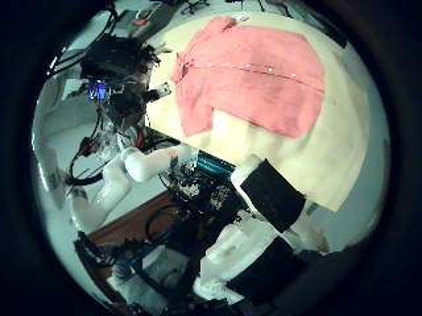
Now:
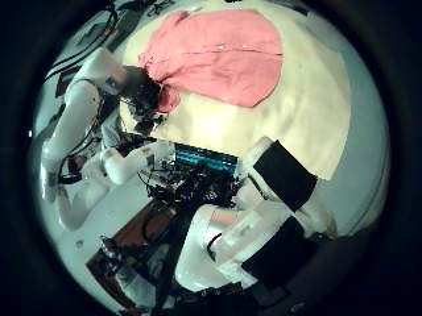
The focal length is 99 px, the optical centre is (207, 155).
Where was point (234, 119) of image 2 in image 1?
[268, 143]
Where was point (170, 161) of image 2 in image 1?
[191, 166]
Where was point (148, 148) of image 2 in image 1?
[173, 151]
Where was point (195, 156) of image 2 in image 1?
[217, 166]
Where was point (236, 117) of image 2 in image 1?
[272, 142]
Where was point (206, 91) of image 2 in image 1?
[247, 110]
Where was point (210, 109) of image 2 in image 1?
[247, 130]
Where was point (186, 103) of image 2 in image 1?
[223, 117]
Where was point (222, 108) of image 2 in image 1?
[259, 131]
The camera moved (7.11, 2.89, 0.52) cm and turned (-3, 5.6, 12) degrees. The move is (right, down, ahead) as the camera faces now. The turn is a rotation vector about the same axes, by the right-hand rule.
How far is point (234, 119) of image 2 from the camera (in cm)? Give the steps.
In image 1: (268, 143)
Lens distortion: too large to triangulate
Depth: about 30.3 cm
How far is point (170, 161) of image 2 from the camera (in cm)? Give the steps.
In image 1: (191, 166)
Lens distortion: small
Corrected for the turn = (191, 166) rotated by (3, -5.6, -12) degrees = (183, 165)
Shift in x = 183 - 170 = 13 px
Pixels from centre = 183 - 207 = -24 px
Depth = (focal length * move right - pixels from centre * move ahead) / shift = (99 * 7.11 - (-24) * 0.52) / 13 = (703.89 - (-12.48)) / 13 = 716.37 / 13 = 55.1 cm
